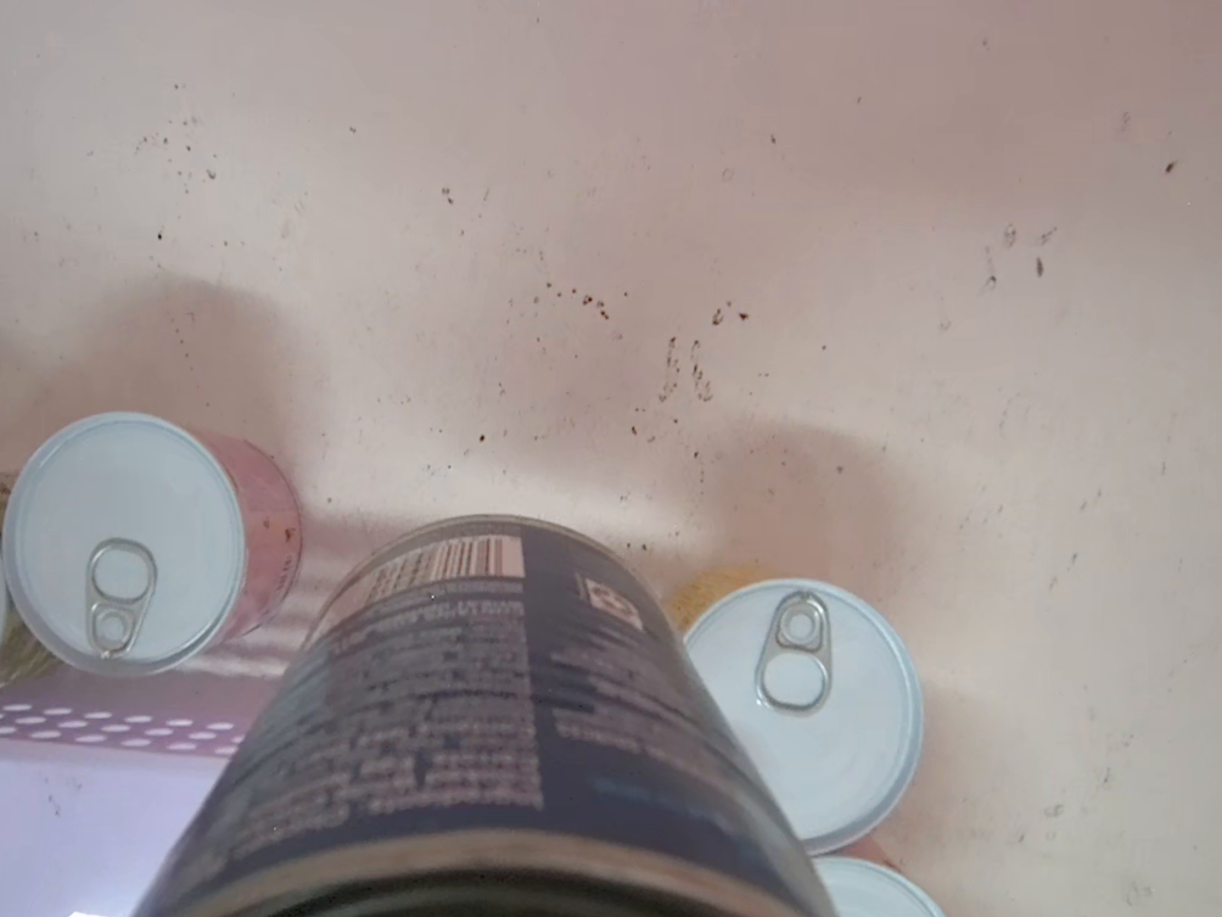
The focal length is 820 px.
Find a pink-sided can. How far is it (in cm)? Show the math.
Position in the image: (152, 526)
Edges: (117, 674), (182, 427)
Size in pixels = sqrt((182 - 117)**2 + (674 - 427)**2) = 255 px
Physical size ~ 7.3 cm
Distance = focal length * physical size / size in pixels = 820 * 7.3 / 255 = 23.5 cm
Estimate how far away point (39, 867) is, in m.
0.313
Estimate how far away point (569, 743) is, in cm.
7.3
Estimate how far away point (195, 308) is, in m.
0.307
